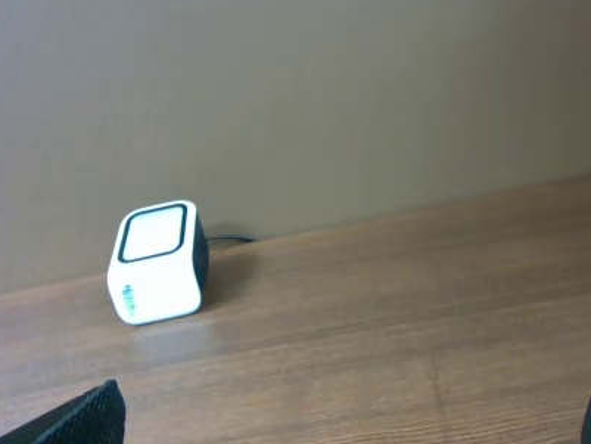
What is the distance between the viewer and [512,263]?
0.455 meters

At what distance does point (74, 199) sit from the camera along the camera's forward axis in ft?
2.074

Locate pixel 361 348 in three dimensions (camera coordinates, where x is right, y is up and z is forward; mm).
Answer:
(56, -106, 394)

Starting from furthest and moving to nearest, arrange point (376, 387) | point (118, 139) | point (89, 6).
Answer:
point (118, 139), point (89, 6), point (376, 387)

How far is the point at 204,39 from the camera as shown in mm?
553

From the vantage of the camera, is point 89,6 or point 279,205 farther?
point 279,205

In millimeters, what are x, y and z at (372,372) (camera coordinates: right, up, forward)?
(60, -118, 367)

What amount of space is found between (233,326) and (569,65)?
0.494 metres

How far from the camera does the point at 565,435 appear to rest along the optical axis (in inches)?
10.65

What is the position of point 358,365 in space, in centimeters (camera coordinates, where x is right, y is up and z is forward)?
(5.2, -11.5, 37.8)

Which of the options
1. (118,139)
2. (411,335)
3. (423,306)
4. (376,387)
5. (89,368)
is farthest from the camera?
(118,139)

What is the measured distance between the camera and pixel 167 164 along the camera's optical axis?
61.1cm

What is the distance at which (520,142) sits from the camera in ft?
1.920

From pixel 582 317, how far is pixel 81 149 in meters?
0.569

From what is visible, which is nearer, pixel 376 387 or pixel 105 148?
pixel 376 387

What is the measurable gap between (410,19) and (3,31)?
44.2cm

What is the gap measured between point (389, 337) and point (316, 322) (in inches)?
3.03

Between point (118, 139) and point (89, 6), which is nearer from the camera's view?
point (89, 6)

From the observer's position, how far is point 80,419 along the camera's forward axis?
8.4 centimetres

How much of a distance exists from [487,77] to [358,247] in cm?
25.7

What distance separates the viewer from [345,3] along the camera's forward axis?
20.93 inches

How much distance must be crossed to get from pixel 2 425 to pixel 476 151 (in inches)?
22.32

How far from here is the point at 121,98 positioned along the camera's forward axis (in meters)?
0.582
